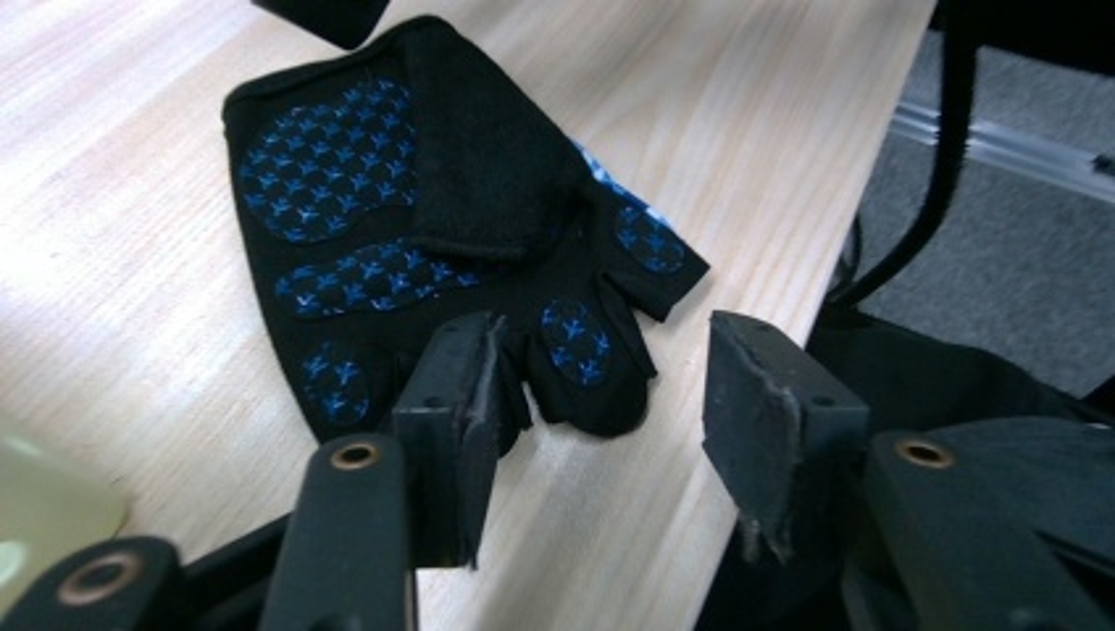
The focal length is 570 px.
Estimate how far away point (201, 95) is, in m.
0.168
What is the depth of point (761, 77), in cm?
17.0
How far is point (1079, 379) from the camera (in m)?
0.797
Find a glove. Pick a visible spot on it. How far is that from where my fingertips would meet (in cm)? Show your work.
Where the fingertips would meet: pixel (606, 353), depth: about 11.4 cm
Glove: pixel (427, 211), depth: about 13.1 cm
Ahead = object depth - fingertip depth = 13.1 - 11.4 = 1.7 cm
Right of the fingertips: about -3.9 cm
Down from the fingertips: about -3.1 cm
Distance = sqrt(ahead^2 + right^2 + down^2) = sqrt(1.7^2 + (-3.9)^2 + (-3.1)^2) = 5.3 cm
